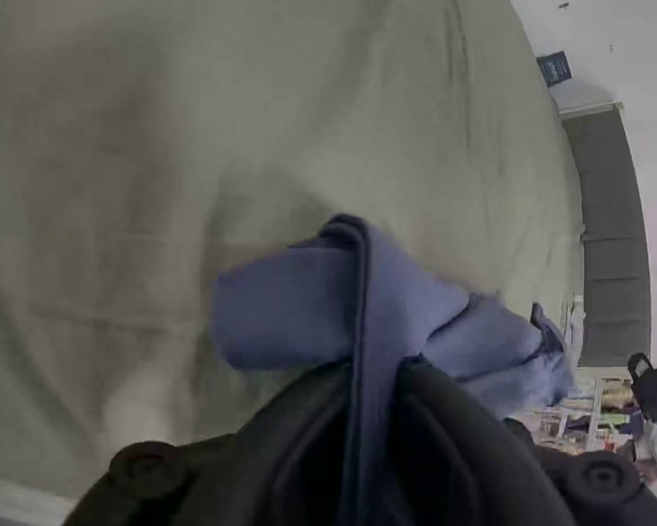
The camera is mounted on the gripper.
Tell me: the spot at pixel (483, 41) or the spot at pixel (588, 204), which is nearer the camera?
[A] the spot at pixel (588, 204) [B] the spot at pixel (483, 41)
B
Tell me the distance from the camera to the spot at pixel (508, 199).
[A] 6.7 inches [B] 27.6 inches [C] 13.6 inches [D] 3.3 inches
C
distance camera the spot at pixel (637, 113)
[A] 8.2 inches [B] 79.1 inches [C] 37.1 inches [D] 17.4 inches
C
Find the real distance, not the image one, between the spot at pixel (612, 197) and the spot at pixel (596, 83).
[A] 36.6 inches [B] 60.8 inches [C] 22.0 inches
C
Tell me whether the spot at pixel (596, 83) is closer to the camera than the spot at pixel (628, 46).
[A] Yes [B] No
B
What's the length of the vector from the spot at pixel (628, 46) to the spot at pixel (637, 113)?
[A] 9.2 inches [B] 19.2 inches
B
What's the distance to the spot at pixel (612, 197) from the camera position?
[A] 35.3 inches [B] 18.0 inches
A
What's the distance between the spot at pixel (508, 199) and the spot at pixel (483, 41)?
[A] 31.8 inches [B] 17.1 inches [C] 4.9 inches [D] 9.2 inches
D
